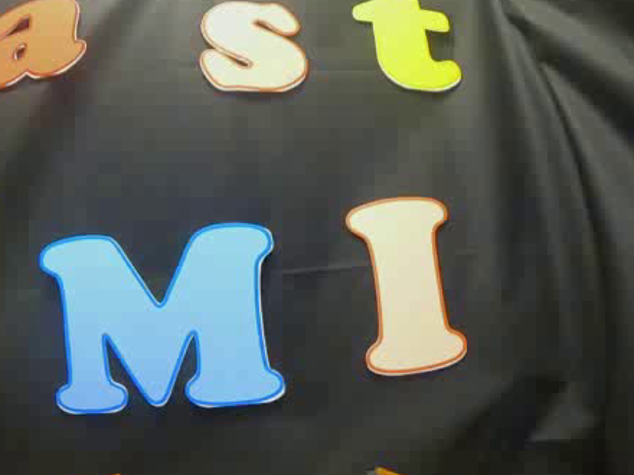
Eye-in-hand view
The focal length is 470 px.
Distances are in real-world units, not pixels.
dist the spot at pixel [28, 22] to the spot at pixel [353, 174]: 69.2 cm
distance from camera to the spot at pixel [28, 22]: 66.6 cm
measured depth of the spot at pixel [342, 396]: 66.9 cm
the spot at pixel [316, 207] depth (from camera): 70.8 cm
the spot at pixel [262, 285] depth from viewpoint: 67.2 cm
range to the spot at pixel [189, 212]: 66.7 cm
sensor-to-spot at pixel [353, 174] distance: 72.9 cm
